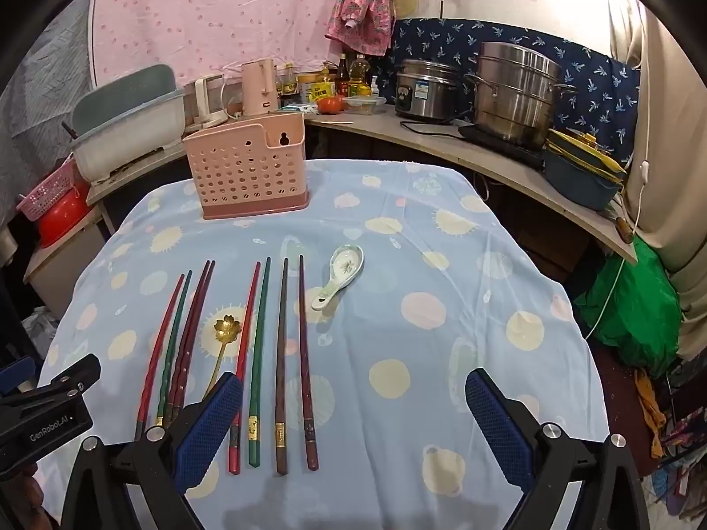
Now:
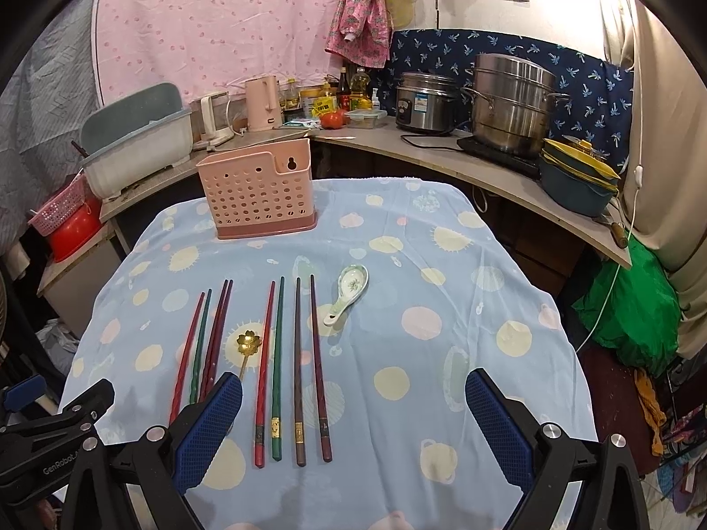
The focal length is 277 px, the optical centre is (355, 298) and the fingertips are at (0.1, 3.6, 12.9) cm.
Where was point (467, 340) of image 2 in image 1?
[475, 331]
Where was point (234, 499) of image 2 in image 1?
[206, 509]
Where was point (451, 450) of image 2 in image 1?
[458, 458]
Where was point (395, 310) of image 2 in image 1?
[394, 296]
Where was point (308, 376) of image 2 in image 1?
[293, 368]
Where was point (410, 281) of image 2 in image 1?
[410, 265]
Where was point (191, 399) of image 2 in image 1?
[162, 392]
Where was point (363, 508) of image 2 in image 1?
[356, 525]
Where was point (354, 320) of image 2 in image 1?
[347, 305]
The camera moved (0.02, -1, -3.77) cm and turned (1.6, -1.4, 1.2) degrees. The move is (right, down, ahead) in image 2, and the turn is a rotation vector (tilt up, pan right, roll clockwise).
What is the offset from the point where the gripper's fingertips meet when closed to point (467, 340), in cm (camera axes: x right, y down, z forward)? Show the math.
Same point in image 1: (475, 331)
Lens distortion: small
Corrected for the turn = (475, 331) rotated by (-1.6, 1.4, -1.2) degrees = (484, 337)
Parallax in x = 484 - 467 = 17 px
Pixels from centre = 484 - 355 = 129 px
Depth = (focal length × move right - pixels from centre × move ahead) / parallax = (277 × 0.02 - 129 × (-3.77)) / 17 = (5.54 - (-486.33)) / 17 = 491.87 / 17 = 28.9 cm
Right of the camera ≈ 12.6 cm
Down from the camera ≈ 4.7 cm
Offset = (right, down, depth) - fingertips = (12.6, 4.7, 28.9) - (0.1, 3.6, 12.9) = (12.5, 1.1, 16.0) cm
Between the fingers? no
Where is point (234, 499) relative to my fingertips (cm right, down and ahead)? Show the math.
Same point in image 1: (206, 509)
Lens distortion: too large to triangulate
Depth by eye ≈ 17.1 cm
Right of the camera ≈ -10.3 cm
Down from the camera ≈ 17.1 cm
Offset = (right, down, depth) - fingertips = (-10.3, 17.1, 17.1) - (0.1, 3.6, 12.9) = (-10.4, 13.5, 4.2) cm
Between the fingers? no
